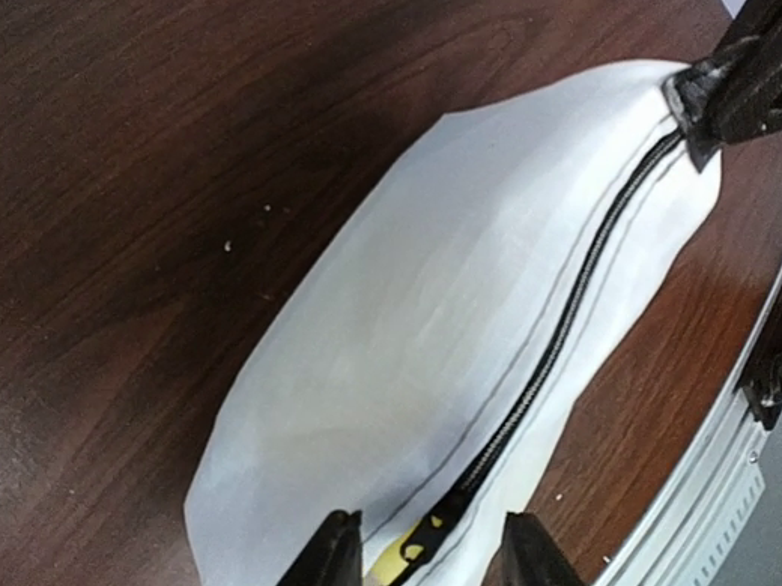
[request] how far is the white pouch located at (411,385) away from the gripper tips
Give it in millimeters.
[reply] 32 millimetres
